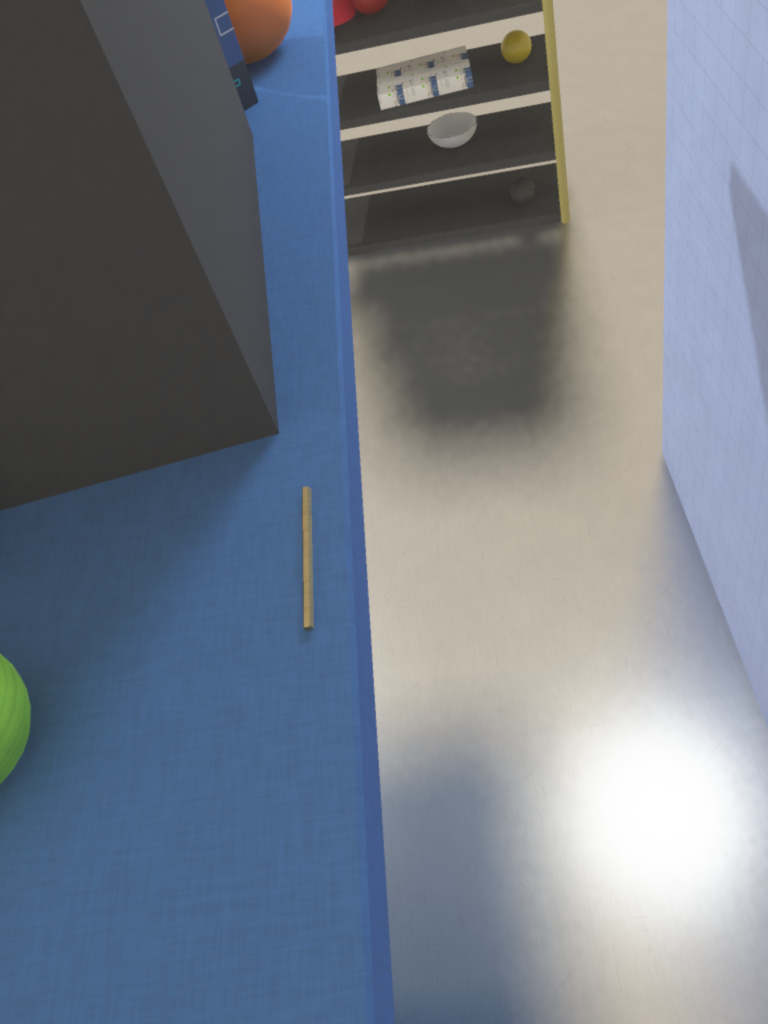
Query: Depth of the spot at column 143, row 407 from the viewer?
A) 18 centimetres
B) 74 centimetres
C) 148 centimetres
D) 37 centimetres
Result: D
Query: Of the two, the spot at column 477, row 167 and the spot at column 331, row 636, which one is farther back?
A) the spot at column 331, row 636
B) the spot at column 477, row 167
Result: B
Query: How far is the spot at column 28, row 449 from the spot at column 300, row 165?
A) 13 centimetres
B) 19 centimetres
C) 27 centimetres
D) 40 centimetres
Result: C
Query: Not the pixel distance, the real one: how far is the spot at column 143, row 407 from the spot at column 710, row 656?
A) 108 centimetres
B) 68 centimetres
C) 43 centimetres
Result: A
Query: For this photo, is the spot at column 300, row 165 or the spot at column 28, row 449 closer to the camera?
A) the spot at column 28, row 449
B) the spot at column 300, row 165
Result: A
